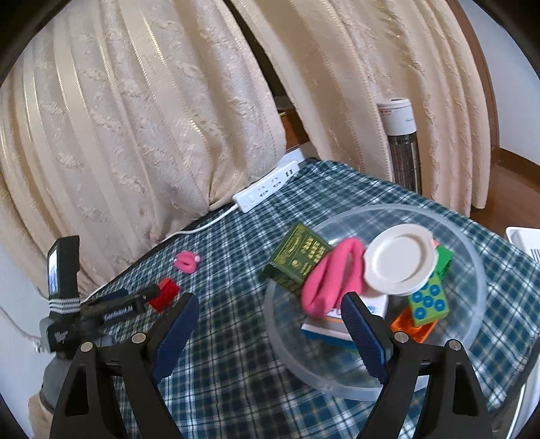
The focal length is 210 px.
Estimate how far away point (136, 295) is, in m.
0.183
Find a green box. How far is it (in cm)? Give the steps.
Position in the image: (300, 250)
Edges: (279, 283), (315, 232)
Apparent size = sqrt((315 - 279)^2 + (283 - 232)^2) = 62 px
True size: about 6.9 cm
Distance = focal length * true size / apparent size = 210 * 6.9 / 62 = 23.4 cm
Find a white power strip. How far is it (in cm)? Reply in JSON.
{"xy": [272, 182], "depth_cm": 49.2}
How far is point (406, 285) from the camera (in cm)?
12.3
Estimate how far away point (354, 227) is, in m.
0.269
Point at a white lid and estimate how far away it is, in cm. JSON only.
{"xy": [400, 259], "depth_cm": 14.3}
